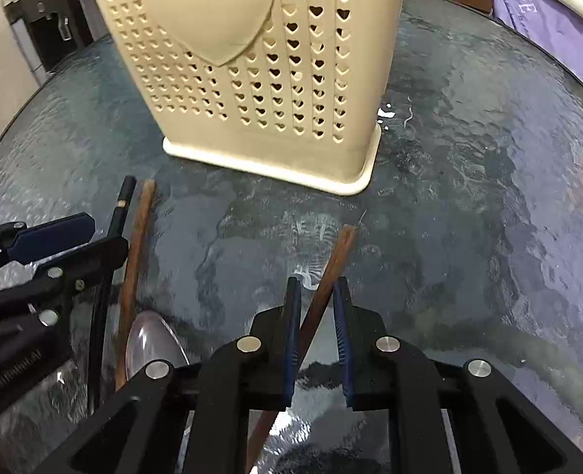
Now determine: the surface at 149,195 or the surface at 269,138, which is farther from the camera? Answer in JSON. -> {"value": "surface at 149,195"}
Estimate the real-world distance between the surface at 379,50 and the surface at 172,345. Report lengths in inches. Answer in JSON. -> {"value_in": 5.7}
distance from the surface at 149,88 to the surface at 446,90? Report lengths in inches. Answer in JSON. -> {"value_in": 8.5}
